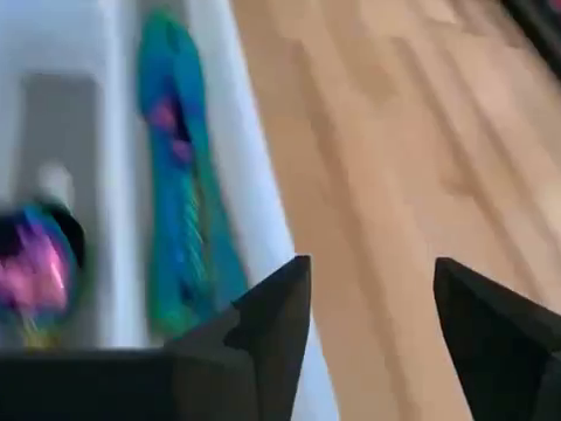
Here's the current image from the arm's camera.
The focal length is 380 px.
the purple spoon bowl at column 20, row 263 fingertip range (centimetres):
13
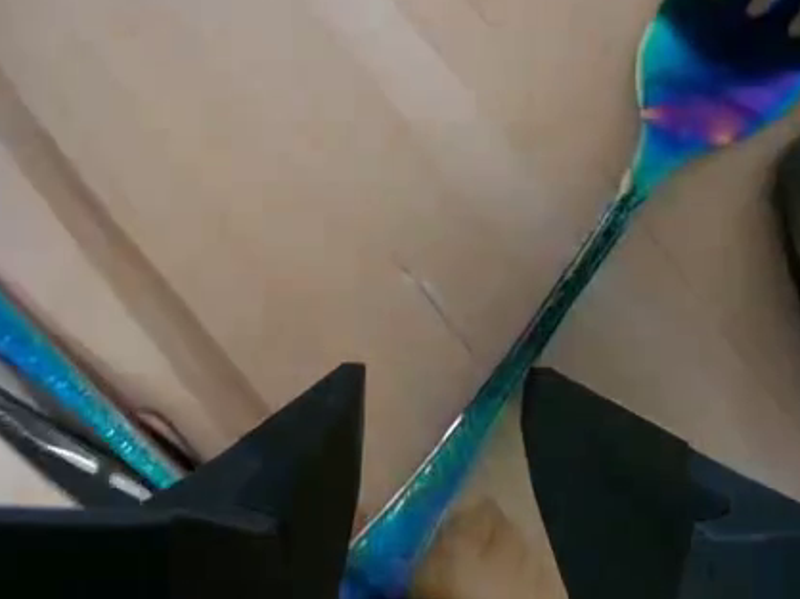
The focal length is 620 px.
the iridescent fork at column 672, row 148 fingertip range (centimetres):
5
